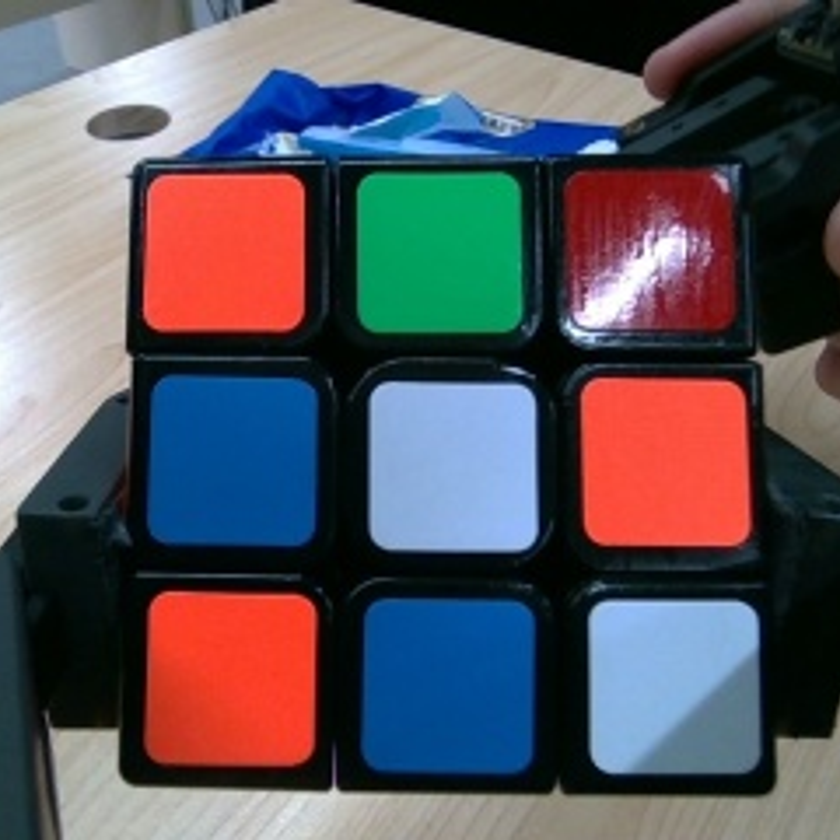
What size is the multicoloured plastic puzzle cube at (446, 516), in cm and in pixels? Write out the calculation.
Real span ~ 6.2 cm
Edge pixels: (446, 159), (446, 789)
Span in pixels = 789 - 159 = 630 px
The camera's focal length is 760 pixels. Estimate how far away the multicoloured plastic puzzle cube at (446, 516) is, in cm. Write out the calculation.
Depth = focal length * real span / span in pixels = 760 * 6.2 / 630 = 7.5 cm
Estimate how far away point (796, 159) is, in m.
0.134
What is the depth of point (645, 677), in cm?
7.3
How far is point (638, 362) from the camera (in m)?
0.073
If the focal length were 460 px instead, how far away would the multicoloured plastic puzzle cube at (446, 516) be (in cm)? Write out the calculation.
Depth = focal length * real span / span in pixels = 460 * 6.2 / 630 = 4.5 cm
